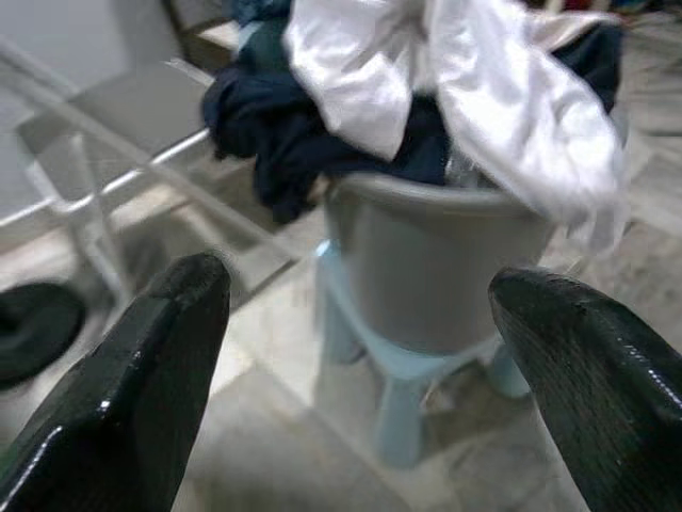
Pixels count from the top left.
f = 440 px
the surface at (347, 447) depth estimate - 84 cm
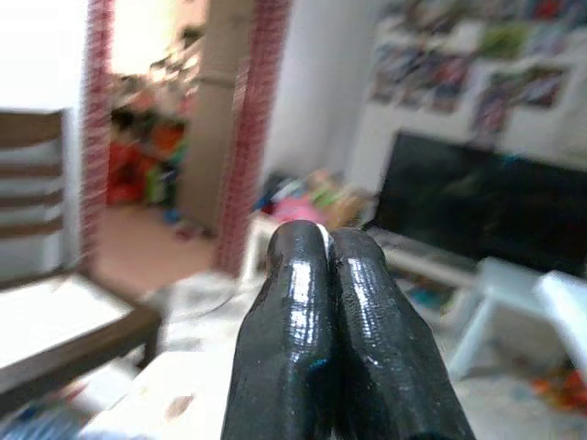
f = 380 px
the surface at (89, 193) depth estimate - 119 cm
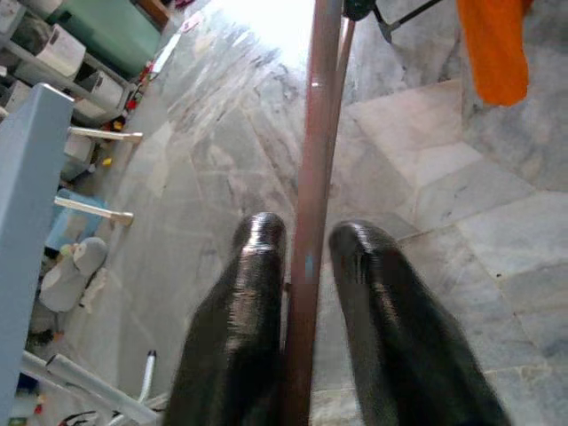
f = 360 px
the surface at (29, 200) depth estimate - 38 cm
